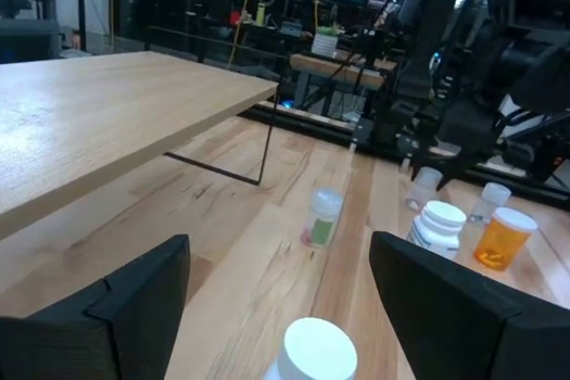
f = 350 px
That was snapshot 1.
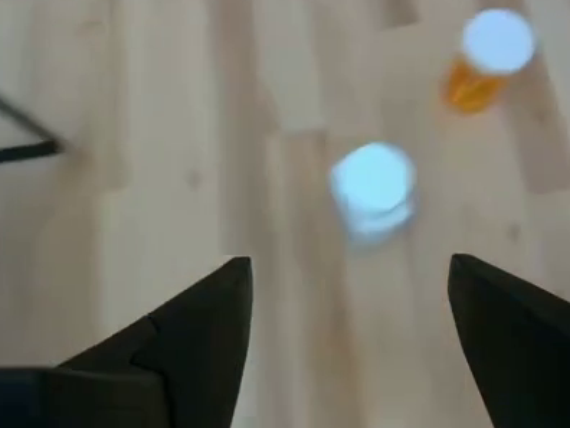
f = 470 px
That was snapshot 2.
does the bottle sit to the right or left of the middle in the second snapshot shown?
right
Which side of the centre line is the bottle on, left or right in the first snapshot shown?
right
